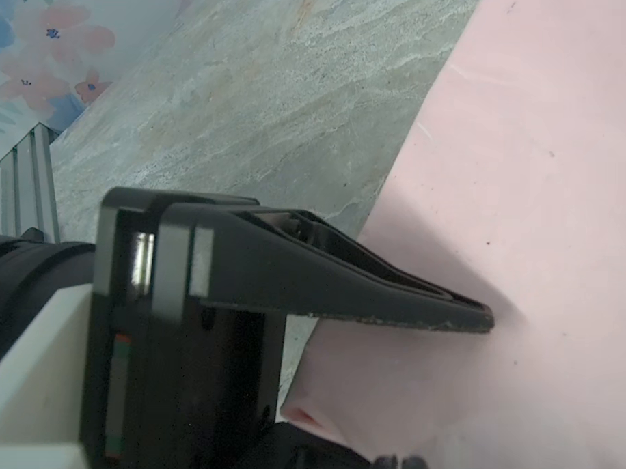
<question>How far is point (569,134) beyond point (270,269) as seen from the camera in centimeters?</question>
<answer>Around 2 cm deeper.</answer>
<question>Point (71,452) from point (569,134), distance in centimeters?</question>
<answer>Straight line: 15 cm.</answer>
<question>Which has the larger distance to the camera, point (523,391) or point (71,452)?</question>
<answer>I'd go with point (523,391).</answer>
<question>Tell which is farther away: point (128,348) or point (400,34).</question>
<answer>Point (400,34), I'd say.</answer>
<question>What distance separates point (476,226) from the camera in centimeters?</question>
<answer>I'd say 14 cm.</answer>
